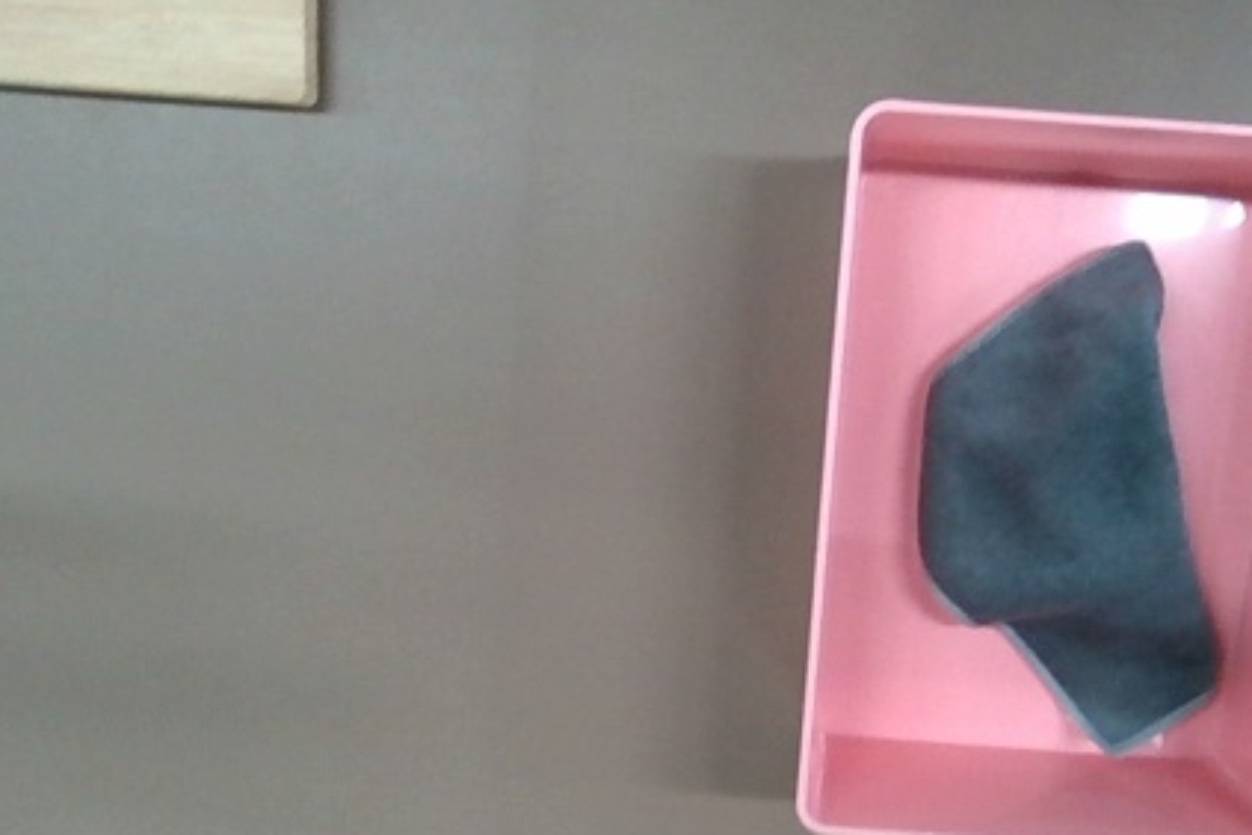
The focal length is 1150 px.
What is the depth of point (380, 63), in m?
0.552
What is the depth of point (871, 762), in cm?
60.1
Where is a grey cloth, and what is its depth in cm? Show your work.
Position in the image: (1055, 543)
Edge pixels: (1024, 304), (1090, 732)
Apparent size = √((1090 − 1024)² + (732 − 304)²) = 433 px
Physical size ≈ 22.9 cm
Depth = focal length × physical size / apparent size = 1150 × 22.9 / 433 = 60.8 cm
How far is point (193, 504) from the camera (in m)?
0.604
